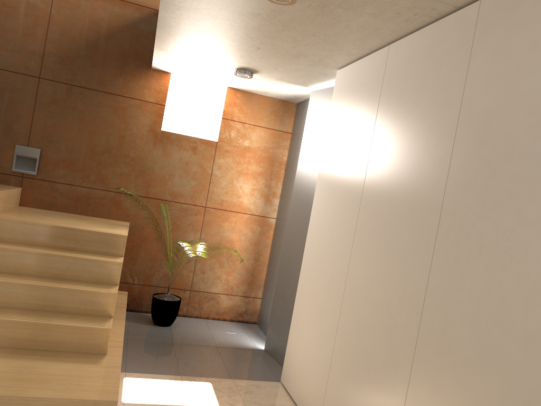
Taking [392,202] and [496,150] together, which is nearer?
[496,150]

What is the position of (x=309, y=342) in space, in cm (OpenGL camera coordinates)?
(28, -98, -328)

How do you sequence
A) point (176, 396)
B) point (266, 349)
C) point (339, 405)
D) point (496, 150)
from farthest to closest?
point (266, 349)
point (176, 396)
point (339, 405)
point (496, 150)

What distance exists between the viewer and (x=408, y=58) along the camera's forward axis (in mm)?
2634

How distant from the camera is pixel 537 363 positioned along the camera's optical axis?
153 cm

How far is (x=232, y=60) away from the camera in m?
3.94

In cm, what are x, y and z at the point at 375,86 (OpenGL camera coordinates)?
(67, 74, -297)

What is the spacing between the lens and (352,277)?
112 inches

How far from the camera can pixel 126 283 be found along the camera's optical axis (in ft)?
16.0

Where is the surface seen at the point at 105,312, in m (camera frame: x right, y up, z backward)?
(-1.19, -0.79, -3.40)

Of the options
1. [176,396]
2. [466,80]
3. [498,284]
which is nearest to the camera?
[498,284]

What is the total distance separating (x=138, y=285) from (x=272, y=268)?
56.0 inches

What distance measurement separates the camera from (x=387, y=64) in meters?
2.87

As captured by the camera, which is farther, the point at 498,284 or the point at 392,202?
the point at 392,202

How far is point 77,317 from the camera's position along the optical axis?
3287 mm

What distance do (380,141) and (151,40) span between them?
9.91 ft

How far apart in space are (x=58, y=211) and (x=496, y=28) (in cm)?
415

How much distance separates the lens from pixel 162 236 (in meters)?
4.95

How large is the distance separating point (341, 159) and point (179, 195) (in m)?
2.23

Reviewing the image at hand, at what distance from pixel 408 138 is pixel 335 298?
44.6 inches

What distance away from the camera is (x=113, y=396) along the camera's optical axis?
2623mm

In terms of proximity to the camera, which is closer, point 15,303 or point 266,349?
point 15,303

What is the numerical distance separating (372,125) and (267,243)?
8.58ft
